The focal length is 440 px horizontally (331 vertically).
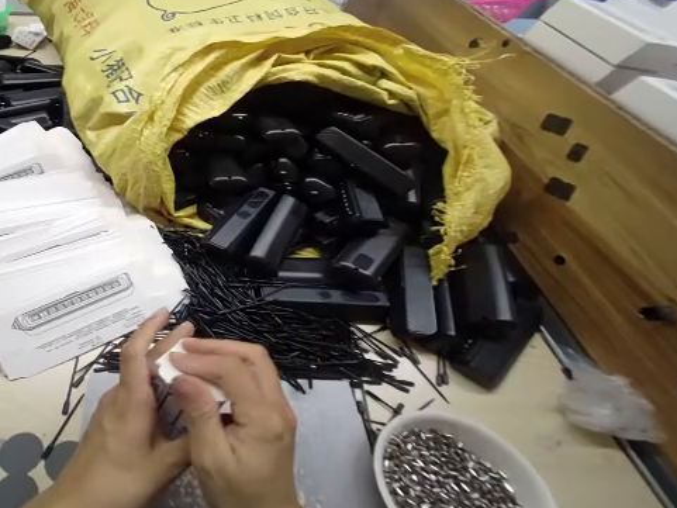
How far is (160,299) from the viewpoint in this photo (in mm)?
447

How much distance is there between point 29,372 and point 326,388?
0.263 meters

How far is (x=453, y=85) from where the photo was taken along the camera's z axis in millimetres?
496

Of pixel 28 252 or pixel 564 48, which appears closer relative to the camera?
pixel 28 252

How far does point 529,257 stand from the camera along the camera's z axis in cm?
61.6

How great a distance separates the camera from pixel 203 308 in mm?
455

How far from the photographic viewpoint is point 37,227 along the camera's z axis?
15.50 inches

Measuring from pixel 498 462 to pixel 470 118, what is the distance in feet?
1.270

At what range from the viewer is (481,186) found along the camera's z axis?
542 millimetres

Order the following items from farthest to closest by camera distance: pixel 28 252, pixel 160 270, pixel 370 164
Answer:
pixel 370 164, pixel 160 270, pixel 28 252

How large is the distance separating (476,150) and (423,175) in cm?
7.3

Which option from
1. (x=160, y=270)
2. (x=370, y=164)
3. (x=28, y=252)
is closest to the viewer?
(x=28, y=252)

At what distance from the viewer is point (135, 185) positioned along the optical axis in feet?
1.413

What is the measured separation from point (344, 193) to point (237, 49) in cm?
24.1

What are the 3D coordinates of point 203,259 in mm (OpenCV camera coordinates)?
(-140, 14, 483)

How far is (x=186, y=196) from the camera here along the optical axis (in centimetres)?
53.2

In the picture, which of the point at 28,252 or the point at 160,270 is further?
the point at 160,270

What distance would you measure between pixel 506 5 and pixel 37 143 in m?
0.823

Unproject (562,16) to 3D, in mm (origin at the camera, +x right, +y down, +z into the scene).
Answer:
(229, -335, 545)

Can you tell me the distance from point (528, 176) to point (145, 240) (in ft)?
1.426

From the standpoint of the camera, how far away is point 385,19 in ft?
2.647

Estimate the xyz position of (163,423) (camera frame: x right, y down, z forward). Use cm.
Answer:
(-10.5, 13.9, 28.6)
